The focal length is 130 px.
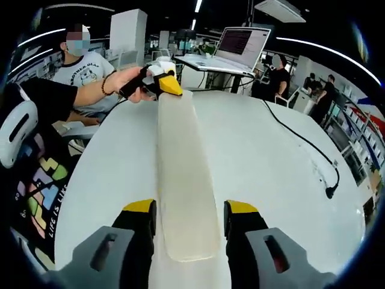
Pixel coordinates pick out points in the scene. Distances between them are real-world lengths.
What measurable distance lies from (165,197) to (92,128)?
1.395 feet

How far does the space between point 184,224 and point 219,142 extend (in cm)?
19.6

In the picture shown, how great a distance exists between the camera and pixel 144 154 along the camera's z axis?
0.212m

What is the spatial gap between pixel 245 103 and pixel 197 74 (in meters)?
1.581

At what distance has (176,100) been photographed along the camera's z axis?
181mm

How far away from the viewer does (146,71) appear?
0.743 feet

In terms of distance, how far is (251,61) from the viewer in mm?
401

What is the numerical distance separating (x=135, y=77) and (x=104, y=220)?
287 millimetres

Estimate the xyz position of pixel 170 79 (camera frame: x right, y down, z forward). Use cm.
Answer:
(-3.5, -11.1, 19.7)

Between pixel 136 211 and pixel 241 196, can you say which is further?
pixel 241 196

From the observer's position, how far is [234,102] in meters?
0.445

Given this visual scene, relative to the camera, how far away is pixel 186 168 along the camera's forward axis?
0.116m

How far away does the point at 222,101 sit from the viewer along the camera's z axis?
430mm

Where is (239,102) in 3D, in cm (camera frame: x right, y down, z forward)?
(18.6, -15.9, 45.1)

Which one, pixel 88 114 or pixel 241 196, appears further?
pixel 88 114

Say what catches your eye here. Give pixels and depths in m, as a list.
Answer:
- long pale case (184, 174): 0.113 m
- white table (265, 169): 0.217 m

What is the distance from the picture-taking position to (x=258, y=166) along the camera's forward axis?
0.221 meters

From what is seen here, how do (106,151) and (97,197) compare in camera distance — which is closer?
(97,197)
